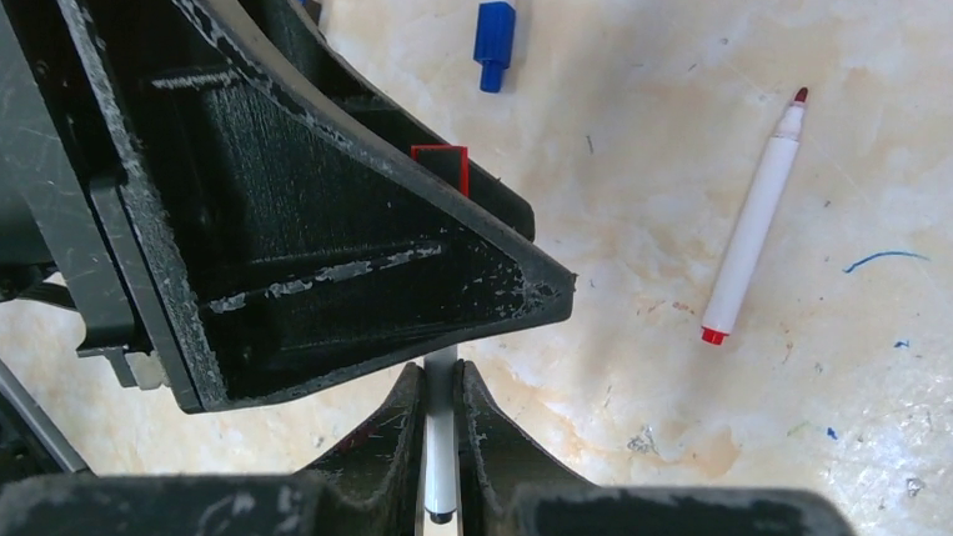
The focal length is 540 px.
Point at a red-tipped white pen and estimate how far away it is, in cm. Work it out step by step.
Location: (780, 153)
Opposite edges: (710, 343), (802, 88)
Size in the image = sqrt((802 - 710)^2 + (343 - 88)^2) = 271 px
Physical size: about 8.8 cm
Depth = focal length * physical size / size in the image = 540 * 8.8 / 271 = 17.5 cm
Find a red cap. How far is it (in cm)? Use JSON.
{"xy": [713, 336], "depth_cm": 18.8}
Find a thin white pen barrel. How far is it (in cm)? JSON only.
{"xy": [441, 364], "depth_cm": 13.2}
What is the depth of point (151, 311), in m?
0.100
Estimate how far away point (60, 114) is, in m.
0.088
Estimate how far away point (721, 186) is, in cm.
19.0
